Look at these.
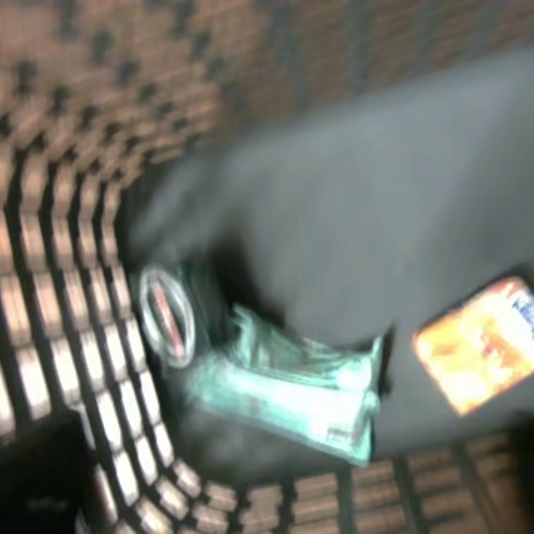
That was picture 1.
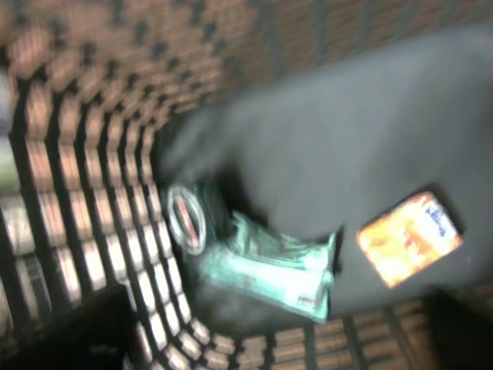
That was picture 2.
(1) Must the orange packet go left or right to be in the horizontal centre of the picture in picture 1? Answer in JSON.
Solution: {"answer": "left"}
